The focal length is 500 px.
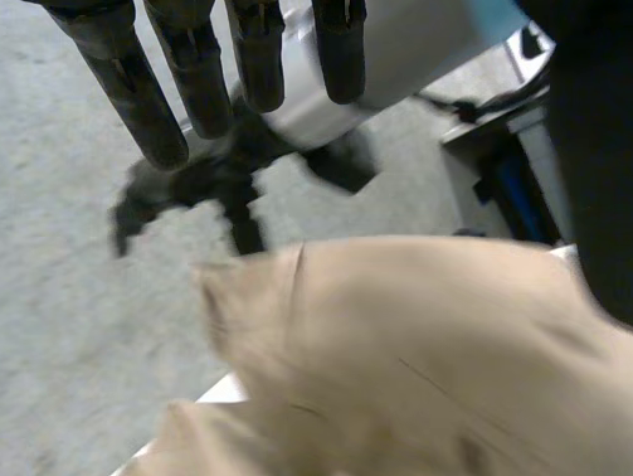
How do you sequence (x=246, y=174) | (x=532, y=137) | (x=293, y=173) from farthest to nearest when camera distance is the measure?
(x=532, y=137), (x=293, y=173), (x=246, y=174)

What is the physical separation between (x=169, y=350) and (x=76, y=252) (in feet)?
0.69

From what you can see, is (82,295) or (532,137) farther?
(532,137)

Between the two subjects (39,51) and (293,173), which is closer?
(39,51)

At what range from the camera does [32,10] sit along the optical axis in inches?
33.09

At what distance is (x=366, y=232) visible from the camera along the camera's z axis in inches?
49.64

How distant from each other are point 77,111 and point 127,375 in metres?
0.43

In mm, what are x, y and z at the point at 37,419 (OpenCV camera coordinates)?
(-370, 242, 665)

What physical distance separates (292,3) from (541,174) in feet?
2.91

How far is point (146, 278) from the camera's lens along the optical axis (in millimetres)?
828

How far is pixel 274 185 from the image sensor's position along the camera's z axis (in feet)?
3.57

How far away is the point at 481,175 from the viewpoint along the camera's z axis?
1.84 m

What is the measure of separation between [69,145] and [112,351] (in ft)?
1.09

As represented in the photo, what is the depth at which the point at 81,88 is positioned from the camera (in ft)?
2.80

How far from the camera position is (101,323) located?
2.492ft

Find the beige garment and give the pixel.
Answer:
[423,419]

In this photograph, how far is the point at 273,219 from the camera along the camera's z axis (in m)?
1.06

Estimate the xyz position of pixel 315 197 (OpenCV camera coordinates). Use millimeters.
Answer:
(-1, -95, 1167)
